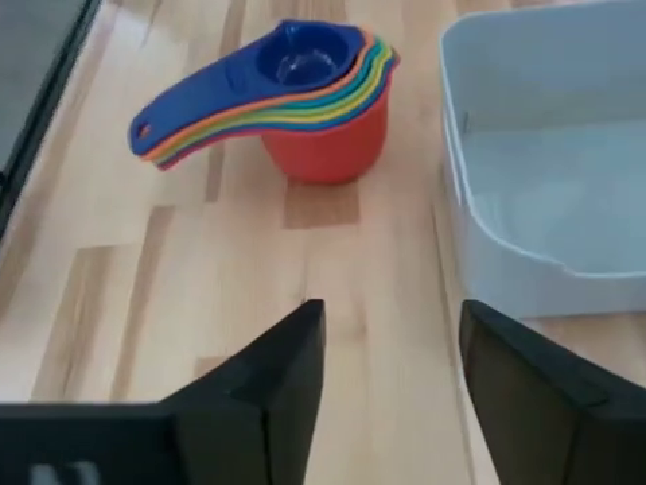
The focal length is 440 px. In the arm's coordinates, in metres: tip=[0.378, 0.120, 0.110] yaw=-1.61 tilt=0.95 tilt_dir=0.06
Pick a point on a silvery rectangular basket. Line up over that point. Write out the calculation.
Silvery rectangular basket: at (618, 175)
Spot straight below the gripper: (411, 421)
Error right in the picture ≈ 0.132 m
Error up in the picture ≈ 0.134 m
Picture right, in the arm's axes = (cos(yaw), sin(yaw)) = (cos(-1.61), sin(-1.61)) = (-0.039, -0.999)
Picture up, in the arm's axes = (-sin(yaw), cos(yaw)) = (0.999, -0.039)
Move = error right × picture right + error up × picture up = 0.132 × (-0.039, -0.999) + 0.134 × (0.999, -0.039) = (0.129, -0.137) m
Target = tip + move = (0.378, 0.120) + (0.129, -0.137) = (0.507, -0.017) m
Length of the move = √(0.129² + (-0.137)²) = 0.188 m
Already lined up (within 0.02 m)? 0.188 ≥ 0.02, so no
